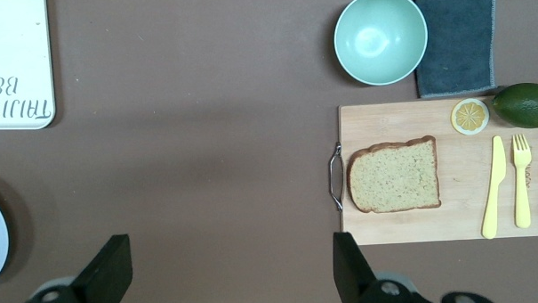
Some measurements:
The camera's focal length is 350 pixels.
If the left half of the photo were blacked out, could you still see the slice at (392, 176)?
yes

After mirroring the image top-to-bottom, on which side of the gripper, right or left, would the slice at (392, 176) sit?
right

